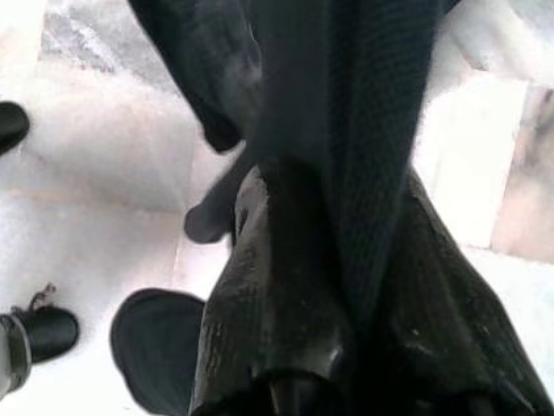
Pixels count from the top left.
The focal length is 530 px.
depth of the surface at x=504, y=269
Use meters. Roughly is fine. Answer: It's roughly 0.87 meters from the lens.
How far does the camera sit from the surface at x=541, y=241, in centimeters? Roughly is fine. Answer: Somewhere near 90 centimeters.
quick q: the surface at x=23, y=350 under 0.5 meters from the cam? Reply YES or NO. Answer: YES.
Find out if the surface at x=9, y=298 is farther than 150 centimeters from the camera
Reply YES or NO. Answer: NO.
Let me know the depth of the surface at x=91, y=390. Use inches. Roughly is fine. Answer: Maybe 27 inches.
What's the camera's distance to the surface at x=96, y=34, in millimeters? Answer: Looks like 762 millimeters.
